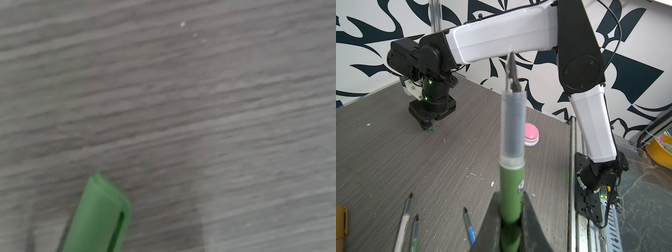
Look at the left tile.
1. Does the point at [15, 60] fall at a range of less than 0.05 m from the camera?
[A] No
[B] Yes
A
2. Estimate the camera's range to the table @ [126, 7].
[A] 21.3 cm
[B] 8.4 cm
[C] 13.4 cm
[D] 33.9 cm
B
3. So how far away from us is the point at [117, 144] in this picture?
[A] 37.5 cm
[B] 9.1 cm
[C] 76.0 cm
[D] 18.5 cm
B
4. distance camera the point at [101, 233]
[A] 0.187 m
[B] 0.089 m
B
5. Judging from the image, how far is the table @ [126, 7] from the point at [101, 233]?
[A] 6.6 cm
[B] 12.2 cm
A
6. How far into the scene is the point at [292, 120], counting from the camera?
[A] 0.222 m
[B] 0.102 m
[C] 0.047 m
B
